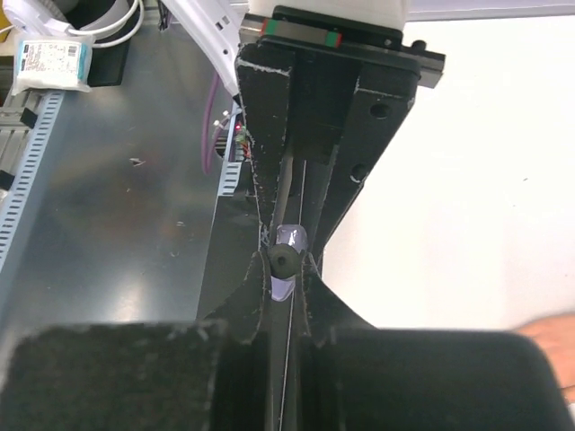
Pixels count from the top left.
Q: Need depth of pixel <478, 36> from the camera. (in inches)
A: About 22.4 in
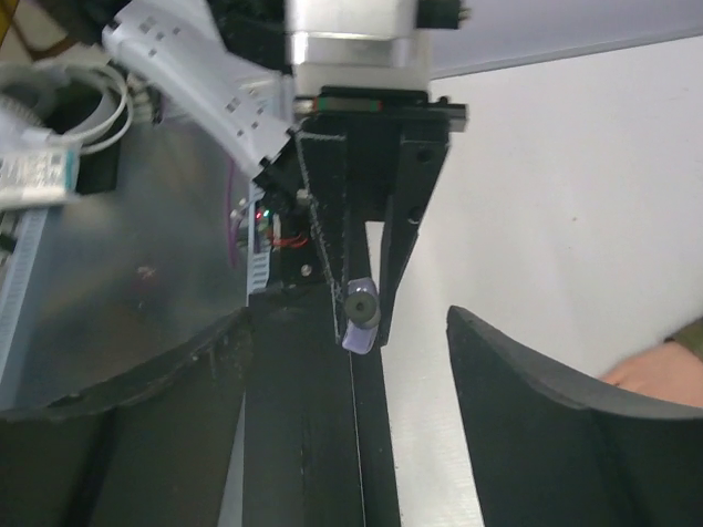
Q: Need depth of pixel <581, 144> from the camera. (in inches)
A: About 24.0 in
